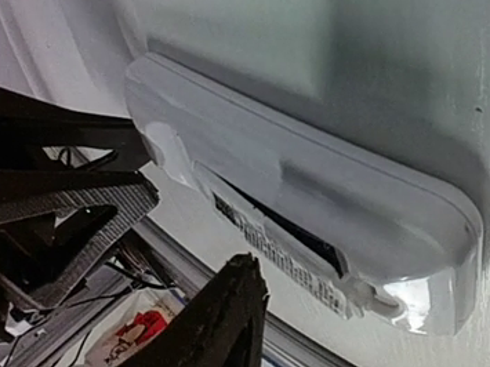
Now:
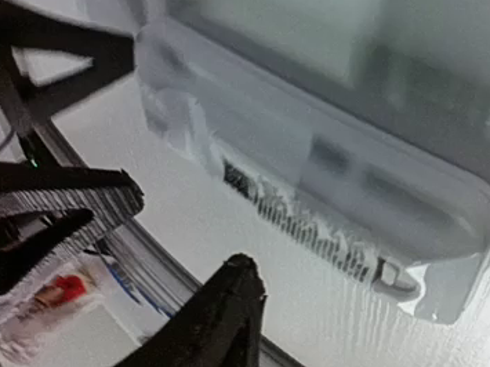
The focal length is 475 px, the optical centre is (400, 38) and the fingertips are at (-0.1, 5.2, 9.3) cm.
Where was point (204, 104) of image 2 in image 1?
[182, 135]
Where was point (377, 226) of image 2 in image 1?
[346, 246]
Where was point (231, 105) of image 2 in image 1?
[204, 133]
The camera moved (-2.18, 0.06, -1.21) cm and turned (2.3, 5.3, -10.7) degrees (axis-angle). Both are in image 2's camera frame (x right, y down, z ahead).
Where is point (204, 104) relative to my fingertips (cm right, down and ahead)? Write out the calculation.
Same point in image 1: (182, 135)
Lens distortion: too large to triangulate
Depth by eye ≈ 12.9 cm
Right of the camera ≈ -5.7 cm
Down from the camera ≈ 1.9 cm
From the fingertips = (right, down, depth) − fingertips = (-5.7, 1.9, 12.9) − (-0.1, 5.2, 9.3) = (-5.6, -3.3, 3.6) cm
Between the fingers? no
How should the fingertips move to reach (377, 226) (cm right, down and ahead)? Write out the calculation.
Same point in image 1: (346, 246)
Lens distortion: large, but it has little effect on this depth
Without the rotation = (346, 246) rotated by (-2.3, -5.3, 10.7) degrees = (258, 255)
Parallax in x = 258 − 377 = -119 px
Pixels from centre = 258 − 400 = -142 px
Depth = (focal length × move right − pixels from centre × move ahead) ÷ parallax = (475 × (-2.18) − (-142) × (-1.21)) ÷ (-119) = (-1035.5 − 171.82) ÷ (-119) = -1207.32 ÷ (-119) = 10.1 cm
Right of the camera ≈ -0.5 cm
Down from the camera ≈ 4.3 cm
From the fingertips = (right, down, depth) − fingertips = (-0.5, 4.3, 10.1) − (-0.1, 5.2, 9.3) = (-0.4, -0.9, 0.8) cm
Between the fingers? maybe
